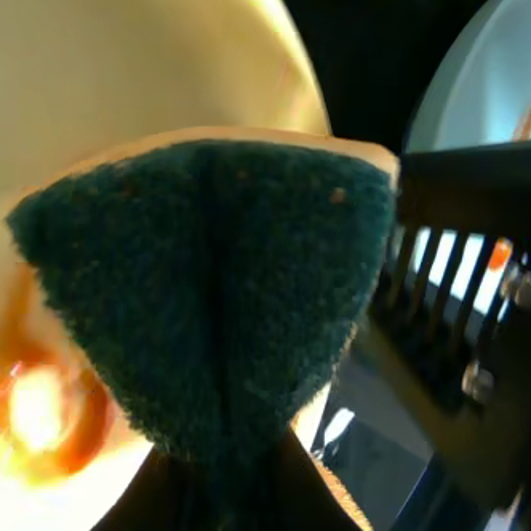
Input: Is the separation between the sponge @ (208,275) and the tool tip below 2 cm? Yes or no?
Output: no
